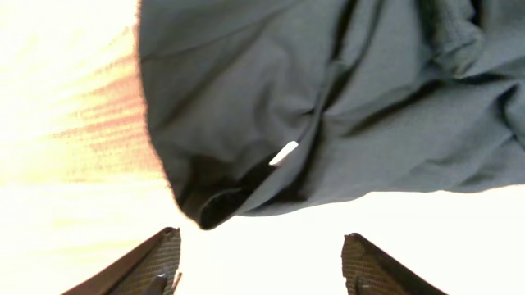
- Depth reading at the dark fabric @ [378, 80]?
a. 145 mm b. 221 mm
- b
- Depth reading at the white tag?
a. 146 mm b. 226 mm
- b
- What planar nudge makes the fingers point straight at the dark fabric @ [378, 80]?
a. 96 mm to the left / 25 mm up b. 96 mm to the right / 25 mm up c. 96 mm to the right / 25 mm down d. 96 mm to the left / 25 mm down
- b
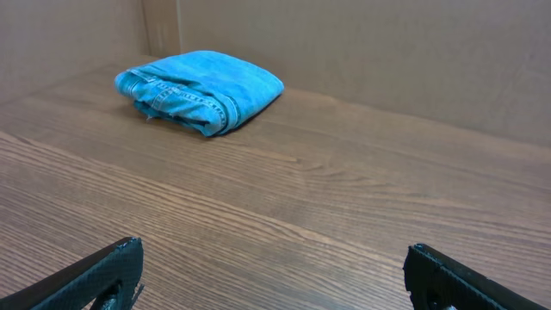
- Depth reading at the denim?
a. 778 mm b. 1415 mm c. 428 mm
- c
